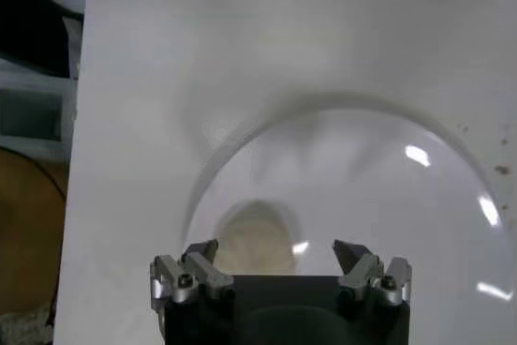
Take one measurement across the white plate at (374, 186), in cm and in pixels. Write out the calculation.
True size ≈ 30.5 cm
Opposite edges: (234, 154), (512, 276)
Size in the image = √((512 − 234)² + (276 − 154)²) = 304 px
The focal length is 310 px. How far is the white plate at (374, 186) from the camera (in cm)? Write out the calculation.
Distance from the camera = focal length × true size / size in the image = 310 × 30.5 / 304 = 31.1 cm
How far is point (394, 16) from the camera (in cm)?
32.0
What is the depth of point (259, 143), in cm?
29.3
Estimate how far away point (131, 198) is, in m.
0.308
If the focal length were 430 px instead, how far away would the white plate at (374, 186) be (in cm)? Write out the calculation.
Distance from the camera = focal length × true size / size in the image = 430 × 30.5 / 304 = 43.1 cm
